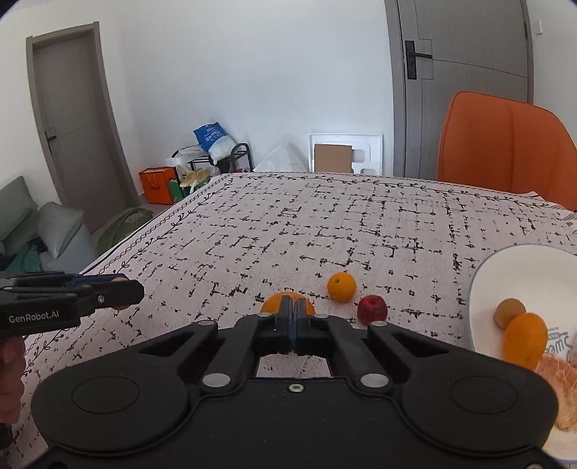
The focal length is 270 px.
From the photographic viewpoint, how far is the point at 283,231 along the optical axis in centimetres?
32.5

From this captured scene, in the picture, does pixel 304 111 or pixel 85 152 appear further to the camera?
pixel 85 152

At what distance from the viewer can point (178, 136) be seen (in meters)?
2.030

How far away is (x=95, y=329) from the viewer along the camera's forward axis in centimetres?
20.9

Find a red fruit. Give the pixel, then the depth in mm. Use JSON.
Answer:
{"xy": [372, 309], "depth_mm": 189}

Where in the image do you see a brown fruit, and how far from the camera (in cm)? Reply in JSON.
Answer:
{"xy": [509, 313], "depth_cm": 14.7}

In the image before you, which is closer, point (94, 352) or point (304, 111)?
point (94, 352)

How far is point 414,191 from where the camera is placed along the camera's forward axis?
379 millimetres

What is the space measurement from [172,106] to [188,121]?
21.7 centimetres

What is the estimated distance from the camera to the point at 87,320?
0.727 ft

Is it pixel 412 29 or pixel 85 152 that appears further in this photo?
pixel 85 152

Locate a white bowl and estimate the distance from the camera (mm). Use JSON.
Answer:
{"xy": [483, 289], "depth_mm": 166}

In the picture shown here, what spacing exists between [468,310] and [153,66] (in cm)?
254.9

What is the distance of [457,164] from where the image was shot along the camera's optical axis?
51.6 centimetres

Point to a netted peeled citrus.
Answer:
(555, 390)

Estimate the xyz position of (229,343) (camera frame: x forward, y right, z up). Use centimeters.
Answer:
(7.5, -2.0, -3.2)

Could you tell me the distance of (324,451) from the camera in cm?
3.6

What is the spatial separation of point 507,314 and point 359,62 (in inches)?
62.03

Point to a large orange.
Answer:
[272, 305]

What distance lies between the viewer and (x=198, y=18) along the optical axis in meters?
1.379

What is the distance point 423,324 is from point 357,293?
6.5 cm

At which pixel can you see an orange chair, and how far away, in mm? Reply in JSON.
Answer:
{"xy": [505, 144], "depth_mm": 508}

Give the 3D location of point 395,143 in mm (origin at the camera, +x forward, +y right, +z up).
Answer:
(1470, 594, 568)
